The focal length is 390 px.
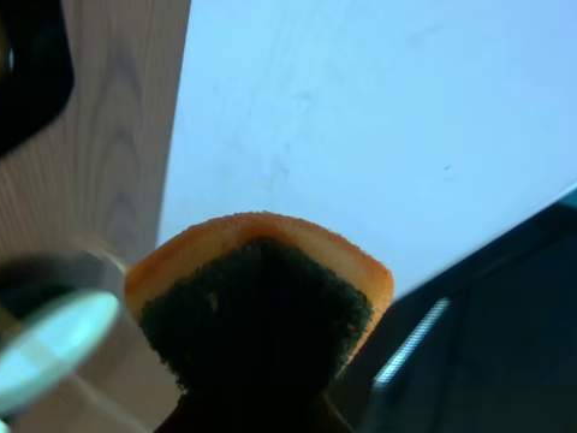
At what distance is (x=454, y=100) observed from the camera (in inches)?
12.08

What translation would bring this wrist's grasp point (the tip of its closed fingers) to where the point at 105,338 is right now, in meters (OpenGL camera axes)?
(-0.384, -0.228, -0.708)

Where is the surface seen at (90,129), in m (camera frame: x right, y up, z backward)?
(-0.170, 0.075, -0.320)

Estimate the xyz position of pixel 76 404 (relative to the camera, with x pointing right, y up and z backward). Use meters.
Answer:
(-0.531, -0.471, -0.926)

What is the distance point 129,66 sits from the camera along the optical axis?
32.0 centimetres

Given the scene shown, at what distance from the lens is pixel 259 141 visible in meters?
0.426

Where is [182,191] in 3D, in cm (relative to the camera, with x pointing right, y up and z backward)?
(-15.8, 3.6, -56.7)

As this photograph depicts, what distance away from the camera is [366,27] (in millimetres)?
299

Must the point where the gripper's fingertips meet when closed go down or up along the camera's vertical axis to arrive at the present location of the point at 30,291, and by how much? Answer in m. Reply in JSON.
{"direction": "down", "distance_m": 0.043}

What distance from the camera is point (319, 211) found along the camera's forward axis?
17.88 inches

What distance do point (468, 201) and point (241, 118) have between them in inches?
9.29

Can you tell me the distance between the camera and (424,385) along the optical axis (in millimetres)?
1502

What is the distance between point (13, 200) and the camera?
28.2 cm

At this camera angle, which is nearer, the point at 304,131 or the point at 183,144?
the point at 304,131

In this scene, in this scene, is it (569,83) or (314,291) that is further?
(569,83)

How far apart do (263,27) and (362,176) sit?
0.166 meters

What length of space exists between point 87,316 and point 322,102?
41.1 centimetres

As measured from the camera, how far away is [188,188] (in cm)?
55.2

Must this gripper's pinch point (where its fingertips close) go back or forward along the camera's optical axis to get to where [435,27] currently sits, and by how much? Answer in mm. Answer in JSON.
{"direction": "forward", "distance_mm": 185}

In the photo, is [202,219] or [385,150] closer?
[385,150]

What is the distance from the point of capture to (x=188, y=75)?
40.8 cm

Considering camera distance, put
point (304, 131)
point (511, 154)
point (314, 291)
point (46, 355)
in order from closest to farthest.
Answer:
point (314, 291), point (511, 154), point (304, 131), point (46, 355)

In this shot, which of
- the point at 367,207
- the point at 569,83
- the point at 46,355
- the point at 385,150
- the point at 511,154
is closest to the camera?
the point at 569,83

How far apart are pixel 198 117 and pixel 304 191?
5.88 inches

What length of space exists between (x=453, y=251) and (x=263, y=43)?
274 mm

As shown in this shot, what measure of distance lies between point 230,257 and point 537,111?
0.966ft

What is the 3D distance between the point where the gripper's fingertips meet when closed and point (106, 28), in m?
0.270
